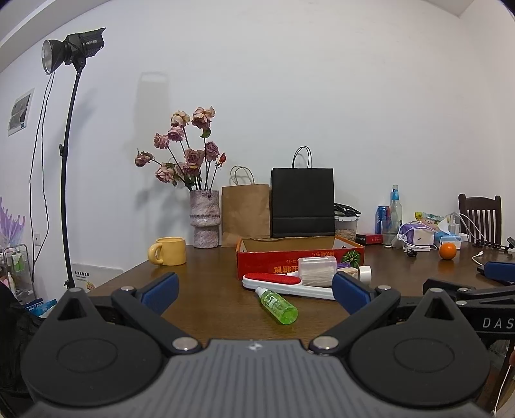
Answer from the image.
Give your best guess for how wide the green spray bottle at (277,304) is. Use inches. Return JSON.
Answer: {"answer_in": 1.3}
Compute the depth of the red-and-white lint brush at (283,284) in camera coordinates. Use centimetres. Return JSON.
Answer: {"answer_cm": 46.4}
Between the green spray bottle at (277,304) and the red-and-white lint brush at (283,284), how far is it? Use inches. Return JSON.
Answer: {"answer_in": 4.1}
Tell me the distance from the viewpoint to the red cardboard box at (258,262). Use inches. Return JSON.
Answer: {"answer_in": 22.1}
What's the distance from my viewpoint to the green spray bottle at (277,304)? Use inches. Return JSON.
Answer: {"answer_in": 14.3}
